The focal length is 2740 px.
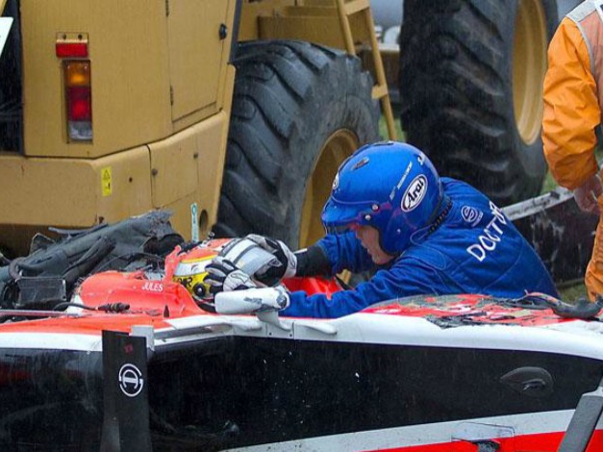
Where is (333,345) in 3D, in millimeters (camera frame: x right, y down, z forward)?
(83, 312, 7156)

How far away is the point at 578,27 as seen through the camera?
8877mm

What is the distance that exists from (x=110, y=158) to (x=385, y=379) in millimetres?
2765

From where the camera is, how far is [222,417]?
24.6 feet

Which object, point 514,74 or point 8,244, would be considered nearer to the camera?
point 8,244

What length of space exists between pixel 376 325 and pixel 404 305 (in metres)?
0.45

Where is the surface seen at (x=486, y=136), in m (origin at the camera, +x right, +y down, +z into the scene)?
(1.03, -0.50, 15.36)

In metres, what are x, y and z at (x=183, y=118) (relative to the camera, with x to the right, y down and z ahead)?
(-0.44, -0.40, 10.24)

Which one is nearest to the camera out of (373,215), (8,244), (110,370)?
(110,370)

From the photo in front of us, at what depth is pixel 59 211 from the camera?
9.63 meters

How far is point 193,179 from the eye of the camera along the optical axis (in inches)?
413

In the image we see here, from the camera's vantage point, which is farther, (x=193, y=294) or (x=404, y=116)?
(x=404, y=116)

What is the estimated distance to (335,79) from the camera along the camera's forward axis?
39.5 ft

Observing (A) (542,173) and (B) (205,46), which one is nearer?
(B) (205,46)

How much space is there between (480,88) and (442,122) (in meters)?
0.39

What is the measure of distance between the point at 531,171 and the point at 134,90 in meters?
7.02

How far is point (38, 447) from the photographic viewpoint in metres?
7.49

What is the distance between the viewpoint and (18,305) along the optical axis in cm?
836

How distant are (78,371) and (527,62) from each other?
10032 millimetres

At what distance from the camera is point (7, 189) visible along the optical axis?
972cm

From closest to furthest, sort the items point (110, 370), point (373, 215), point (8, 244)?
1. point (110, 370)
2. point (373, 215)
3. point (8, 244)

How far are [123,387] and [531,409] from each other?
106cm

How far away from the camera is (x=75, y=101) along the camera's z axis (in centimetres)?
961
